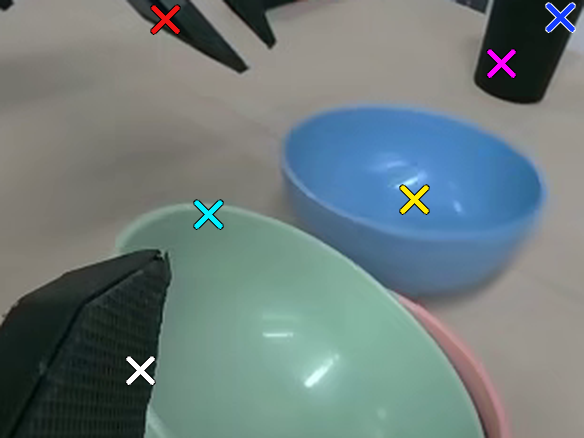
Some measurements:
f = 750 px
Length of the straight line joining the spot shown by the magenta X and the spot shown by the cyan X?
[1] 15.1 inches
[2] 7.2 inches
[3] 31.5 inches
[1] 15.1 inches
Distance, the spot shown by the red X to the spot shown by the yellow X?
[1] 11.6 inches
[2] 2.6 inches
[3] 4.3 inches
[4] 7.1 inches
[4] 7.1 inches
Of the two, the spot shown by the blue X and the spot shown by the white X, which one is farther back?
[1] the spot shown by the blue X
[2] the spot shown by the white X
[1] the spot shown by the blue X
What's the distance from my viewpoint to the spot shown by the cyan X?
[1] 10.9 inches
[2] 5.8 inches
[1] 10.9 inches
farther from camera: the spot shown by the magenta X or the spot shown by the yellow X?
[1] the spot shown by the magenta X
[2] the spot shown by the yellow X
[1] the spot shown by the magenta X
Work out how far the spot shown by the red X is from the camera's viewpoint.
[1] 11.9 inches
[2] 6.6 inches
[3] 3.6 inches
[1] 11.9 inches
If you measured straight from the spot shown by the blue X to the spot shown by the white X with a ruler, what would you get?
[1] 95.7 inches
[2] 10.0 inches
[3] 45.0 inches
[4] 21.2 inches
[4] 21.2 inches
